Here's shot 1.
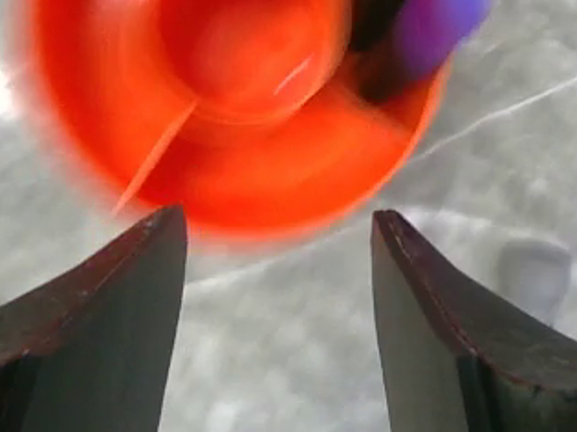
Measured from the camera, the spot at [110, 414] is 9.9 cm away.
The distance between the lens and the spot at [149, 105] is 25.9 cm.
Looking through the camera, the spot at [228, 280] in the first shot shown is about 36.7 cm away.
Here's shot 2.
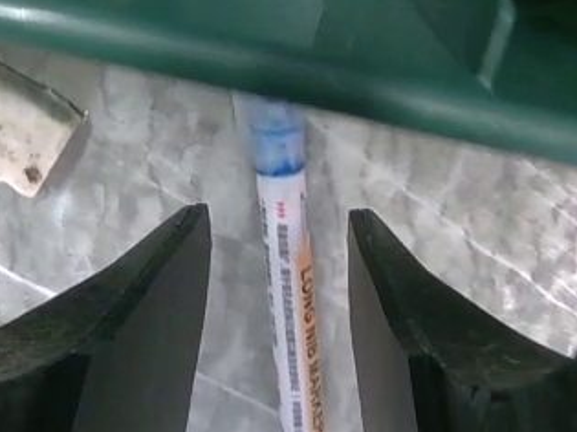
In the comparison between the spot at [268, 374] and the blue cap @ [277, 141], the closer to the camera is the blue cap @ [277, 141].
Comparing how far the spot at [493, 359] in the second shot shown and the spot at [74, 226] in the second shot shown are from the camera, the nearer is the spot at [493, 359] in the second shot shown.
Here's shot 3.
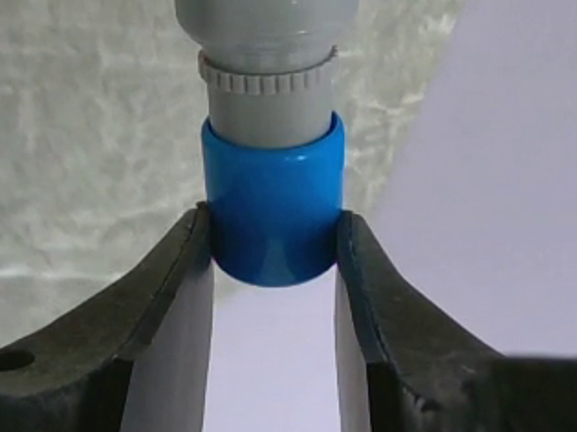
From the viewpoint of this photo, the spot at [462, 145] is 57.6 cm away.
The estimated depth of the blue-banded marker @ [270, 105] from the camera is 12.4 cm.
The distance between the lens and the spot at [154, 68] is 36.5 cm.
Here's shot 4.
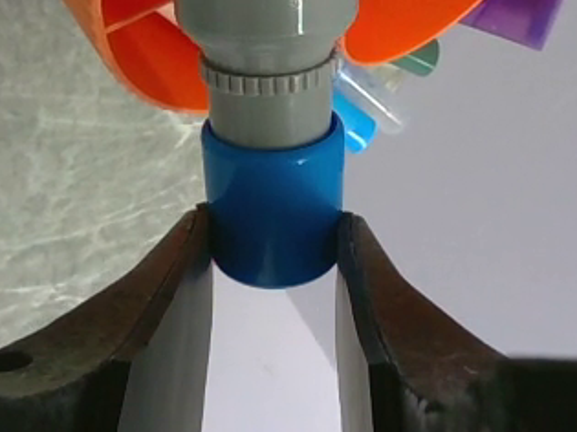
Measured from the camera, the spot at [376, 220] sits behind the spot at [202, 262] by 49.4 cm.
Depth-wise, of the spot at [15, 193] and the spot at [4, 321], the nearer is the spot at [15, 193].
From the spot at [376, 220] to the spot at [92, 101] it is 32.4 cm.
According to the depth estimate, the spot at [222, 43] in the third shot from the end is 7.1 cm from the camera.
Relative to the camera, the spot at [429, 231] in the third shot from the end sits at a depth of 18.0 cm.
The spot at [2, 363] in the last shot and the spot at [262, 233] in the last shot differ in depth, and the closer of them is the spot at [2, 363] in the last shot.
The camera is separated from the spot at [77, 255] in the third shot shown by 43.9 cm.
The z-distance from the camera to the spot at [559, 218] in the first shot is 36.3 cm.
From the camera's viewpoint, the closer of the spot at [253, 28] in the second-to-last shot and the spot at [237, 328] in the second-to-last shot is the spot at [253, 28] in the second-to-last shot.
